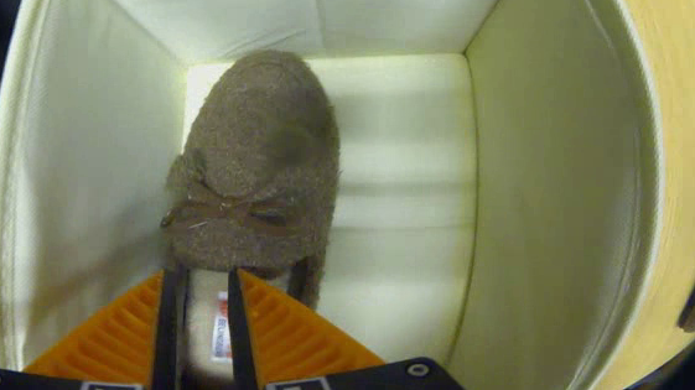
The nearer to the camera, of point (424, 162) and point (130, 273), is point (130, 273).
The estimated distance from point (167, 167) to point (409, 378) is 189 mm.
Of point (441, 259) and point (58, 159), the shallower in depth is point (58, 159).
Point (409, 378) appears at a camera distance of 87 mm.
For point (167, 167) versus point (368, 271), closer to the camera is point (167, 167).
The distance from point (368, 271) to point (424, 162) is 86 mm.
In the real scene, point (441, 259) and point (58, 159) are separated by 231 mm, point to point.
